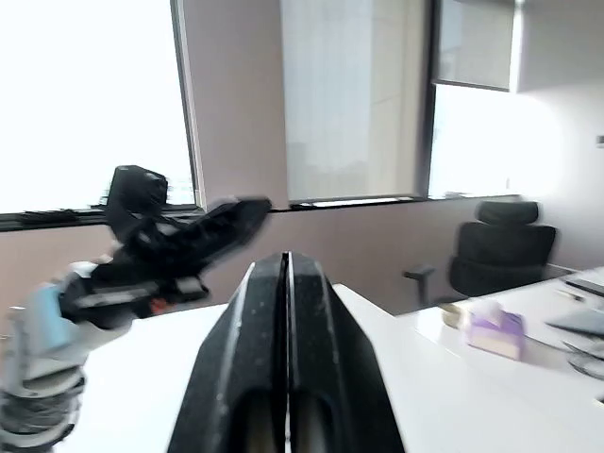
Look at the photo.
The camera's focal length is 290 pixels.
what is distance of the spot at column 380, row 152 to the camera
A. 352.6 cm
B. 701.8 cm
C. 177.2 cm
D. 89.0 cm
C
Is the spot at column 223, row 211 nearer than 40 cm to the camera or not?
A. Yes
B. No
A
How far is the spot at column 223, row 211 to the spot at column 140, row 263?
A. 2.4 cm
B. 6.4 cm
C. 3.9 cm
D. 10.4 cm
B
